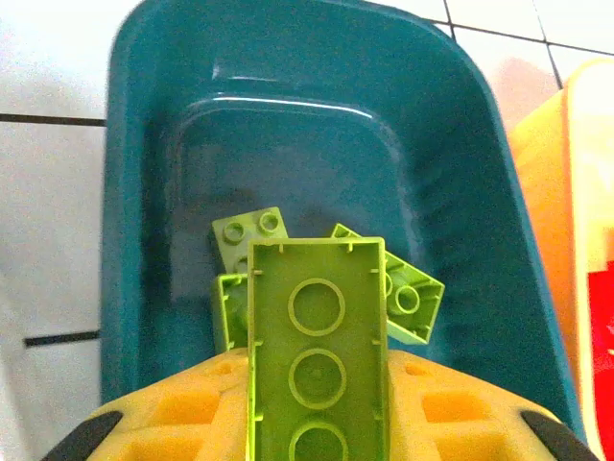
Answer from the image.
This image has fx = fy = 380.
**Question:** Pixel (499, 176) and the oblong lime green brick at (318, 335): which is further from the camera? Tell me briefly.
**Answer:** Pixel (499, 176).

**Question:** How far off is pixel (282, 244) from whoever took this picture? Report lengths in millimeters. Tell me briefly.
**Answer:** It's roughly 87 mm from the lens.

**Question:** Depth comparison between pixel (66, 226) and pixel (318, 229): which is farther? Tell me briefly.
**Answer:** Pixel (318, 229), it's more distant.

**Question:** Pixel (55, 140) is how far from the camera? Report lengths in millimeters. Tell me briefly.
**Answer:** Somewhere near 173 mm.

**Question:** Give the 3D distance separating pixel (499, 176) and the oblong lime green brick at (318, 335). Report lengths in millimeters. Tell me briefly.
**Answer:** Approximately 131 mm.

**Question:** How far are pixel (66, 226) and pixel (318, 229) from each other? Report lengths in millimeters. Tell me briefly.
**Answer:** ~117 mm

**Question:** Next, the distance between pixel (19, 161) and pixel (203, 221). Report lengths in millimeters. Tell me briefly.
**Answer:** About 83 mm apart.

